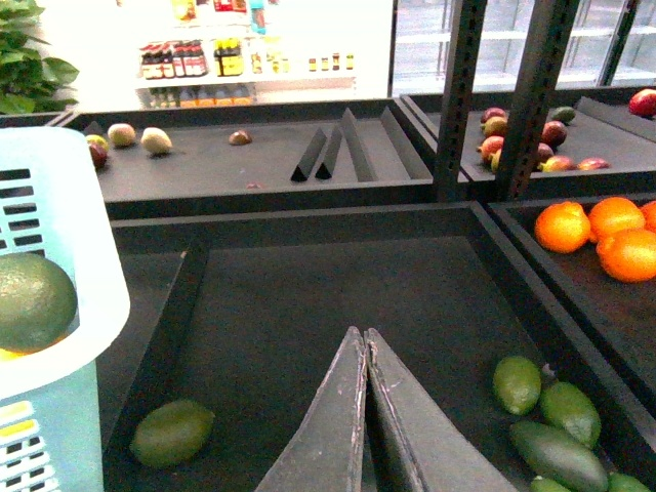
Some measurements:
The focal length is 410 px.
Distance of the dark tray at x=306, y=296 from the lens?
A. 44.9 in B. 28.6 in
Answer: B
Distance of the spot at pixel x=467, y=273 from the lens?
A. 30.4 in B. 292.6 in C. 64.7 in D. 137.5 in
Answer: A
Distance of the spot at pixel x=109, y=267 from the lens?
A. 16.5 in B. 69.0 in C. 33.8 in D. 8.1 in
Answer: D
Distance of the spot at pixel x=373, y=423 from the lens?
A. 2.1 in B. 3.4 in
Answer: B
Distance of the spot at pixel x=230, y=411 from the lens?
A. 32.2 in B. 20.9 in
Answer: B
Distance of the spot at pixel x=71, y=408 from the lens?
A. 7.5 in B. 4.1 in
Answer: A
